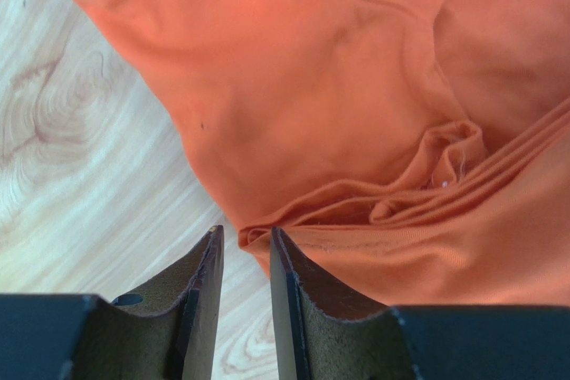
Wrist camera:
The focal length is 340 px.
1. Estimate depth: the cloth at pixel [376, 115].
Looks like 15.0 cm.
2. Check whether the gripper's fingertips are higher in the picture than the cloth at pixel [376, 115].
No.
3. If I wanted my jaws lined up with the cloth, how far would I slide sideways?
Should be 5.7 cm to the right.
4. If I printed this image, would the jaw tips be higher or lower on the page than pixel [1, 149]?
The jaw tips are lower in the image.
